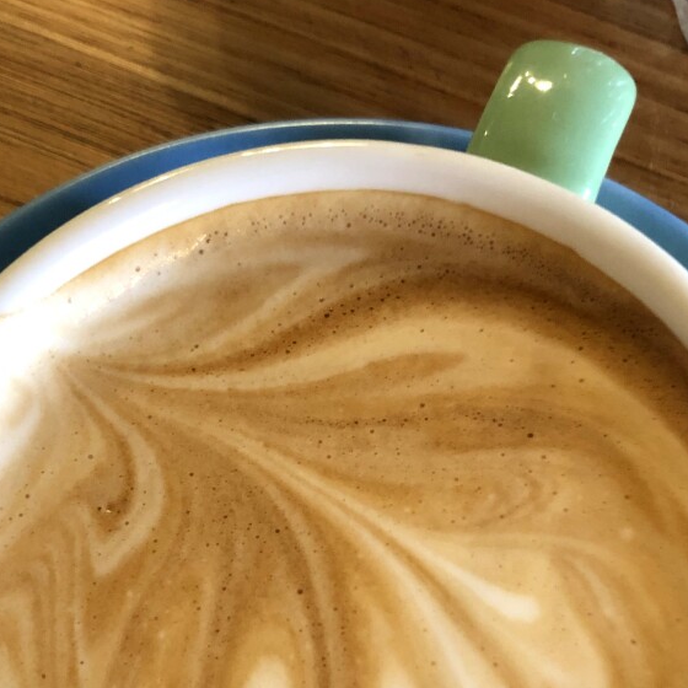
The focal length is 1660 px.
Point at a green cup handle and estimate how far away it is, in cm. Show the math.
Position in the image: (557, 114)
Edges: (468, 150), (634, 81)
Span in pixels = √((634 - 468)² + (150 - 81)²) = 180 px
Actual span ≈ 2.1 cm
Depth = focal length · actual span / span in pixels = 1660 · 2.1 / 180 = 19.4 cm
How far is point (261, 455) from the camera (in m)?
0.195
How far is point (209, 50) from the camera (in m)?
0.231
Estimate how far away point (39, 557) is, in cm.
19.2
